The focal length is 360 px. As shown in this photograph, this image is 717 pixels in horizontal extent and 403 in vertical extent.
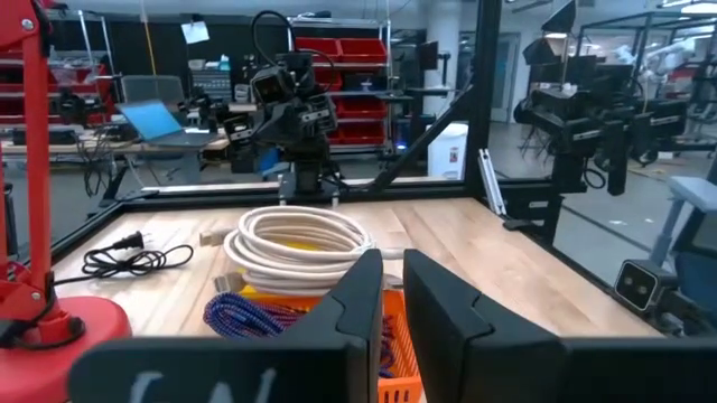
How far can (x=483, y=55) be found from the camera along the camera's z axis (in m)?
0.707

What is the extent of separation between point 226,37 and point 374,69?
188.4 cm

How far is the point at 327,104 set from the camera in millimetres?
559

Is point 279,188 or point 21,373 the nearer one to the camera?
point 21,373

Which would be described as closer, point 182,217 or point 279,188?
point 182,217

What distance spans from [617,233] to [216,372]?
10.761 feet

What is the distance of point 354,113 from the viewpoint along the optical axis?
177.70 inches

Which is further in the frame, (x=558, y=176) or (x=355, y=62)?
(x=355, y=62)

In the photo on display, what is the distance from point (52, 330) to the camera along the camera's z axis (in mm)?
312

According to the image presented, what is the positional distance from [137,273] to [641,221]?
11.604 feet

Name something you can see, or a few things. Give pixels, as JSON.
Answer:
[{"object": "blue braided cable", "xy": [252, 317]}, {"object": "coiled white cable", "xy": [297, 240]}]

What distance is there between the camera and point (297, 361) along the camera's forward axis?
0.034 metres

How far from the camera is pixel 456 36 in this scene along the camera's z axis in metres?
4.858

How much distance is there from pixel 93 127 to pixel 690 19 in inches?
238.04

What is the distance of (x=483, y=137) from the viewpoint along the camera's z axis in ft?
2.500

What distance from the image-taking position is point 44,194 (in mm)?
286

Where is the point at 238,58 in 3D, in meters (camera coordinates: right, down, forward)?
(-1.552, -1.841, 4.539)

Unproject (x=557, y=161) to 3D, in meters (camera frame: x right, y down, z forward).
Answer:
(0.458, -0.101, 0.843)
